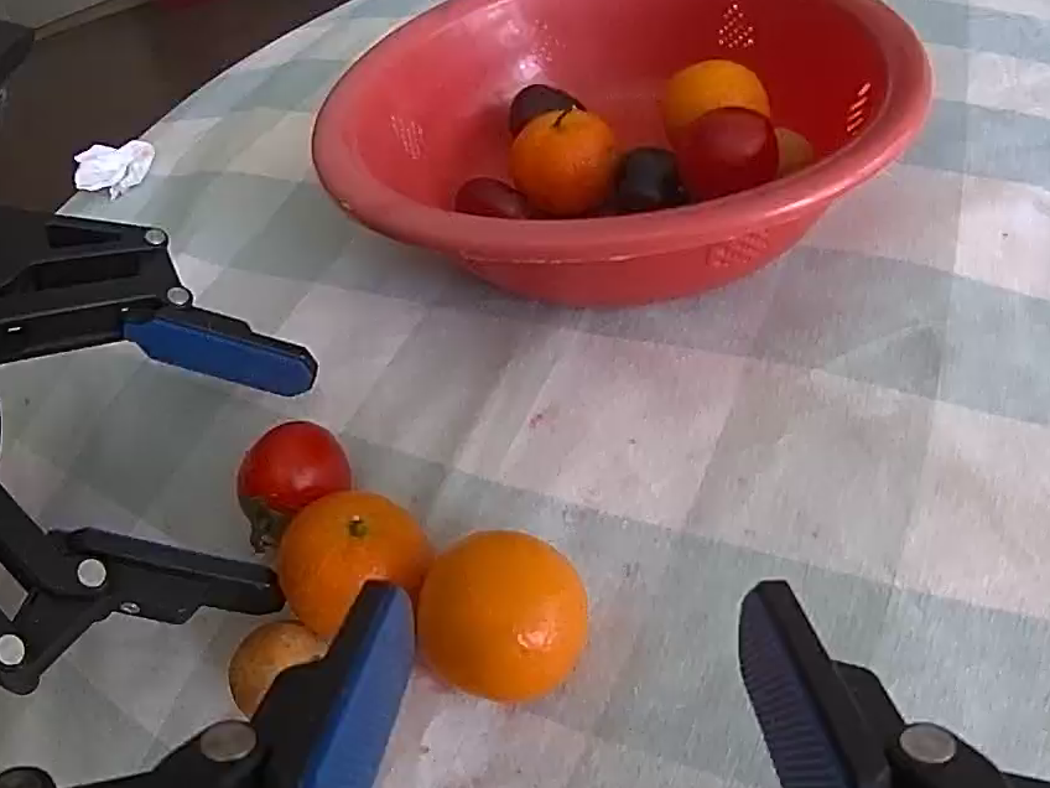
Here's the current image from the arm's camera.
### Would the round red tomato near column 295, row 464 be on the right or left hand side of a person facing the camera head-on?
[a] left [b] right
[b] right

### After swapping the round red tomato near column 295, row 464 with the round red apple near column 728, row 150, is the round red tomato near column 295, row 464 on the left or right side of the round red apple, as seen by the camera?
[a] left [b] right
[b] right

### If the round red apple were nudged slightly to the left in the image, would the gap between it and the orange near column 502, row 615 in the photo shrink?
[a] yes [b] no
[a] yes

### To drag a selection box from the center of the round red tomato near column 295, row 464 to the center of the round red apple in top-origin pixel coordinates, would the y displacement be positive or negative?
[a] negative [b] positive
[a] negative

